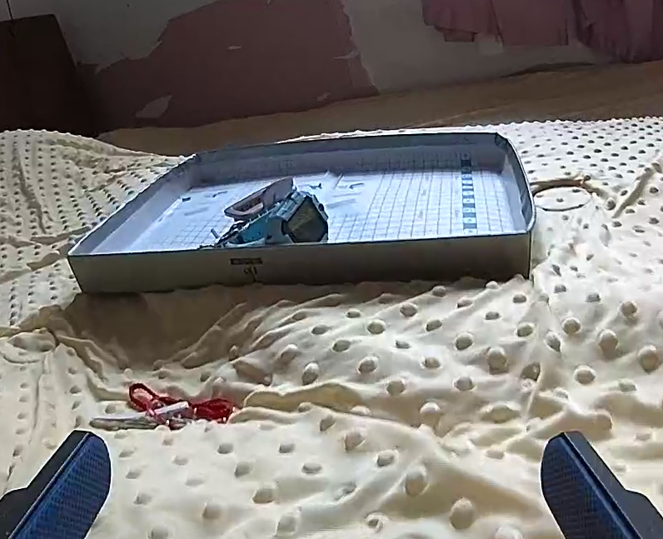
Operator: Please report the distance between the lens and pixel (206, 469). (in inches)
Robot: 7.8
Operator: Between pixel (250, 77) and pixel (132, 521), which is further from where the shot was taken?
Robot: pixel (250, 77)
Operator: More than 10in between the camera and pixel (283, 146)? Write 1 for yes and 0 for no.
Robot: 1
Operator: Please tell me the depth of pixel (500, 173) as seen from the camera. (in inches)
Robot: 18.6
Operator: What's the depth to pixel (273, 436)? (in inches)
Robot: 8.6
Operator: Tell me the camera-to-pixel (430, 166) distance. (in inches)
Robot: 20.2
